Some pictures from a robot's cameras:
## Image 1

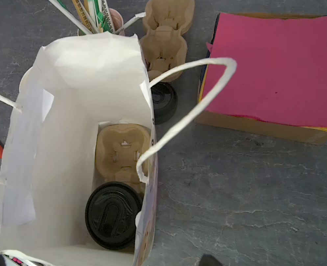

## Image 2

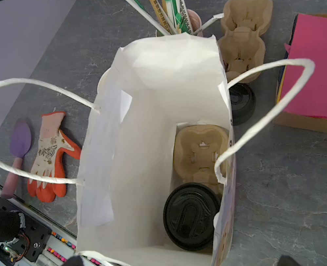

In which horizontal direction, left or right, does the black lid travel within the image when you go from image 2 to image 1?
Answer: left
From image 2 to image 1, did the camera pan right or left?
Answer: right
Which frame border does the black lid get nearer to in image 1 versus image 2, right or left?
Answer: left
